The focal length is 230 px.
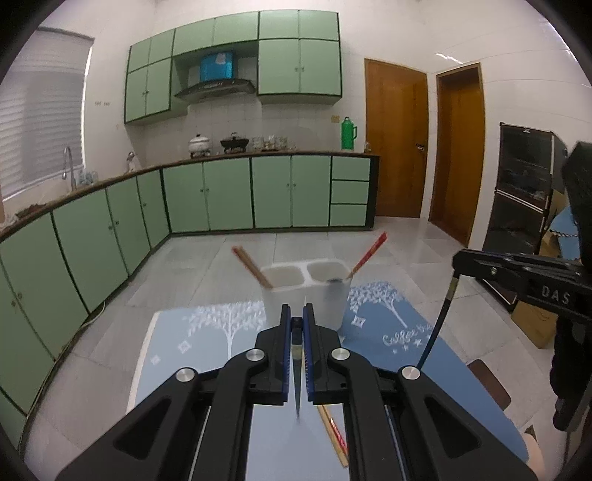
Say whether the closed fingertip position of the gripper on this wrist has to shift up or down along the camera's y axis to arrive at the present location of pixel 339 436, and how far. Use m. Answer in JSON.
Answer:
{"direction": "down", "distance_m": 0.211}

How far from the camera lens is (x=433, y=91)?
1.94 meters

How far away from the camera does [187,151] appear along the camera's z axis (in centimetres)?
229.9

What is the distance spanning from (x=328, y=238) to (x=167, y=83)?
232.7 cm

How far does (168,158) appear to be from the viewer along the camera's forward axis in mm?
2302

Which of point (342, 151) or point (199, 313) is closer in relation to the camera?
point (199, 313)

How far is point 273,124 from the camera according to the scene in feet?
7.34

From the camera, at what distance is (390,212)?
276.0cm

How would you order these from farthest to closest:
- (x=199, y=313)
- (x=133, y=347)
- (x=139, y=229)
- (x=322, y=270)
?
(x=139, y=229)
(x=133, y=347)
(x=199, y=313)
(x=322, y=270)

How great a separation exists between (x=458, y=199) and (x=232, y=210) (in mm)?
2536

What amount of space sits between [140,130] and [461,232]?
4.04m

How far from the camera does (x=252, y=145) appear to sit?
2108 mm

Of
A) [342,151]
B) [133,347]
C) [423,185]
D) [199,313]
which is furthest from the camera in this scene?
[423,185]

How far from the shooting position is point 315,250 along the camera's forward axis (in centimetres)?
188.7

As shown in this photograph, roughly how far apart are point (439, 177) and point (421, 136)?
1.856 ft

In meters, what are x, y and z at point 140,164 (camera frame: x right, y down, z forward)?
(-1.890, -1.059, 2.122)

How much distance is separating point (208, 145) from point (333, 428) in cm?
245.4

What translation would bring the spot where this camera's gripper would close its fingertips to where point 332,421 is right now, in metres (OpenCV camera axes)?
(0.050, 0.199, 0.116)

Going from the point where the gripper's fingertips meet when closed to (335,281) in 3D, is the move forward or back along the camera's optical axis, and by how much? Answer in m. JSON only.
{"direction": "forward", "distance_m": 0.223}

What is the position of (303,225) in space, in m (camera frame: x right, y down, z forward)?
(0.069, -0.255, 2.215)

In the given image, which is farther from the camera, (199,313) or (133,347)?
(133,347)

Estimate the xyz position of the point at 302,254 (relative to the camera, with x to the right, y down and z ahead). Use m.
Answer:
(0.048, 0.025, 1.811)

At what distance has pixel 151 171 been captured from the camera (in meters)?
1.72

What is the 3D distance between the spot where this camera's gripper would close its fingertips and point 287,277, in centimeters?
25.7

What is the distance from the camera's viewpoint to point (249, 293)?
53.48 inches

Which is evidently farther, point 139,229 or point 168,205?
point 168,205

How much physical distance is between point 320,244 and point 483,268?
1.87 meters
